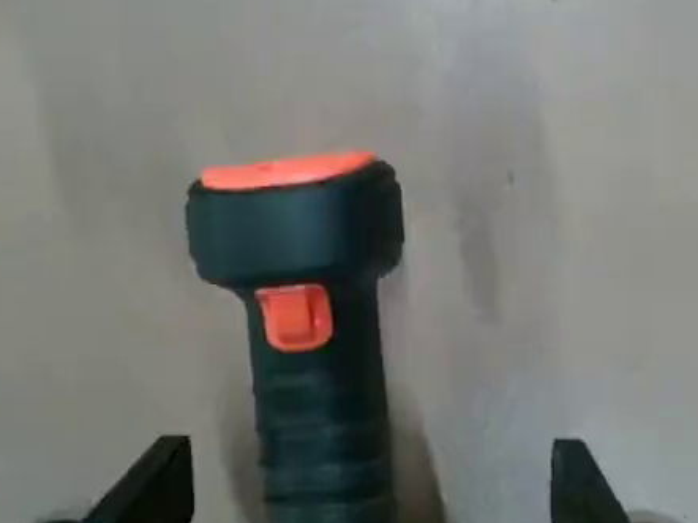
Distance between end-effector fingertips and the scanner?
a: 0.03m
b: 0.05m
b
